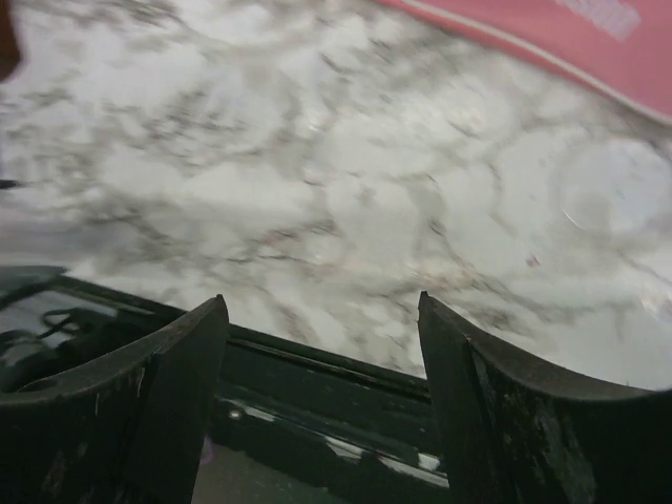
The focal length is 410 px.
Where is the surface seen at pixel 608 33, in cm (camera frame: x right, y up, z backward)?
(14.7, 12.1, -22.2)

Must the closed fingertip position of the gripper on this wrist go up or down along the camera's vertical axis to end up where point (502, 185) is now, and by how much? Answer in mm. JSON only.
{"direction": "up", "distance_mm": 66}

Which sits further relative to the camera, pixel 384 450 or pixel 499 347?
pixel 384 450

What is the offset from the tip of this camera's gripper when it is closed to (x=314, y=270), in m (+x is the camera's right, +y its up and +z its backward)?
(-0.015, 0.006, -0.212)

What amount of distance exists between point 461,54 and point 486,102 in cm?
3.7

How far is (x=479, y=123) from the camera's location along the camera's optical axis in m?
0.28

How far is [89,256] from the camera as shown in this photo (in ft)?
1.68

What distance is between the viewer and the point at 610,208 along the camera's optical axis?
0.25m

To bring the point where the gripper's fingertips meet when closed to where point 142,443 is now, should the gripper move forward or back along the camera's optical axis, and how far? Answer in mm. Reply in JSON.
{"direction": "back", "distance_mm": 63}

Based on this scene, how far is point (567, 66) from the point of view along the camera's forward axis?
9.16 inches

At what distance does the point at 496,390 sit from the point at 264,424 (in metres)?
0.39

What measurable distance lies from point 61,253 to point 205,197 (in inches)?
11.00

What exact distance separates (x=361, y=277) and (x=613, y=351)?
0.598 feet

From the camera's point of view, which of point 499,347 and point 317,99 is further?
point 317,99

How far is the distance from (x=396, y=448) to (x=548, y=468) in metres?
0.32

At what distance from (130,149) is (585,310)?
45.1 centimetres

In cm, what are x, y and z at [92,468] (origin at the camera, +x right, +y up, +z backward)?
(-4.2, -3.6, -6.9)

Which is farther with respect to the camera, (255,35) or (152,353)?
(255,35)

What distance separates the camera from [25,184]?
552 mm

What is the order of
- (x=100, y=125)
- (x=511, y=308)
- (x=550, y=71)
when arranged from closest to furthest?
(x=550, y=71) < (x=511, y=308) < (x=100, y=125)

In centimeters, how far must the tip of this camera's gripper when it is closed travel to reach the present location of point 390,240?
18.3

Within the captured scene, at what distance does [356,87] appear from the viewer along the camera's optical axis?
0.31m

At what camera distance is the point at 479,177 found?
0.28 meters

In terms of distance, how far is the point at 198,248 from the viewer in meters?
0.42

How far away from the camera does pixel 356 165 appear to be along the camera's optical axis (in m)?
0.33

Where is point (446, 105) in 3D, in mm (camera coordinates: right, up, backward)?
(75, 104, -286)

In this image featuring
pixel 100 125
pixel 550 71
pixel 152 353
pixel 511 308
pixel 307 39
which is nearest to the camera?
pixel 152 353
